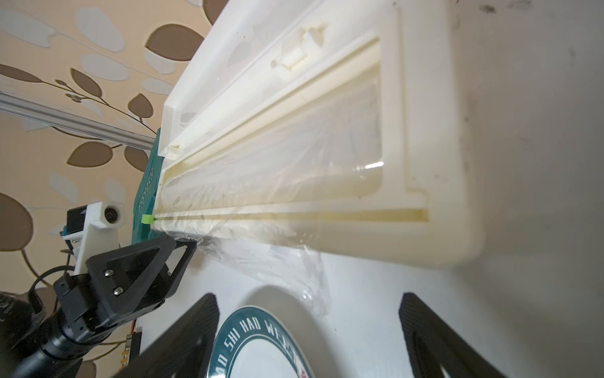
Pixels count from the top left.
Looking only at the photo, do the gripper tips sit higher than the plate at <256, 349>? Yes.
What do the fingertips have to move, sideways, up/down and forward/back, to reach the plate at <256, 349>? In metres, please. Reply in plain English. It needs 0.043 m to the left, 0.120 m down and 0.047 m forward.
